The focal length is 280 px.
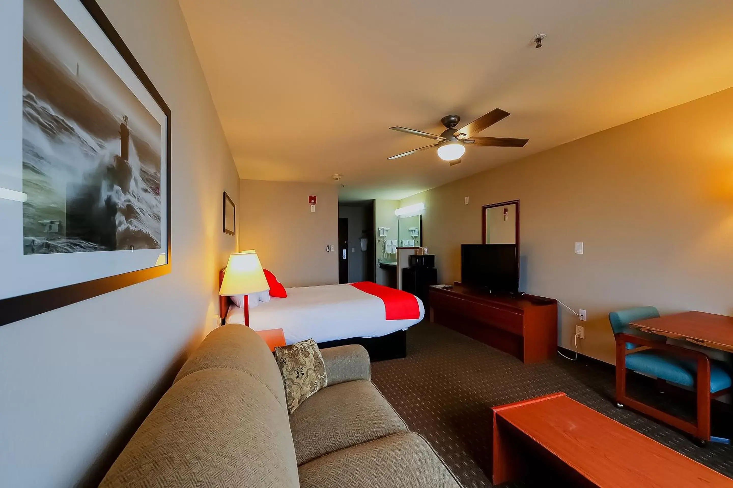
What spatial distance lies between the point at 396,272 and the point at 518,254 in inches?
103

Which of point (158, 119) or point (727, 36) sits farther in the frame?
point (727, 36)

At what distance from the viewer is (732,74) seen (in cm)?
185

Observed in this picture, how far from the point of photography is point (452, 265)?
4.95 metres

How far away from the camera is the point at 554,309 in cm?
313

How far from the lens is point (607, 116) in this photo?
2.44 metres

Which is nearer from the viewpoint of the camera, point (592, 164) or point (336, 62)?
point (336, 62)

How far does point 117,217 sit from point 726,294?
3662 millimetres

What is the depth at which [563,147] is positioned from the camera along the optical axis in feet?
10.3

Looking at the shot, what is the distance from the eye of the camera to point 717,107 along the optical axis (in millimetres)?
2100

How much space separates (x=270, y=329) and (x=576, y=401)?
219 cm

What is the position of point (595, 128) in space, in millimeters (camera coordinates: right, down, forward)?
(2234, -1126, 2707)

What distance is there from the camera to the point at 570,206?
3080mm

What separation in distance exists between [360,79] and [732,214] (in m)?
2.91

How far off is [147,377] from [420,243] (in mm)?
5342

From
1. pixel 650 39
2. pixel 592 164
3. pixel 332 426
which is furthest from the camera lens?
pixel 592 164

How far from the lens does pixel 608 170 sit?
2750mm

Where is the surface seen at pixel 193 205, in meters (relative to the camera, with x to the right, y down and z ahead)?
(-0.98, -0.22, 1.56)

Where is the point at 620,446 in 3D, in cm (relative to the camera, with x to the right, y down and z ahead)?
(112, 90, 123)

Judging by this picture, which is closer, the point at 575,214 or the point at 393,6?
the point at 393,6

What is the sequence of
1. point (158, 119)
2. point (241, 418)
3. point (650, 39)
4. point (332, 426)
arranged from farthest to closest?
point (650, 39) → point (332, 426) → point (158, 119) → point (241, 418)

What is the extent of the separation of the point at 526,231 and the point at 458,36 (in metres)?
2.79

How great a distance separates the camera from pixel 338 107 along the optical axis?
7.26ft
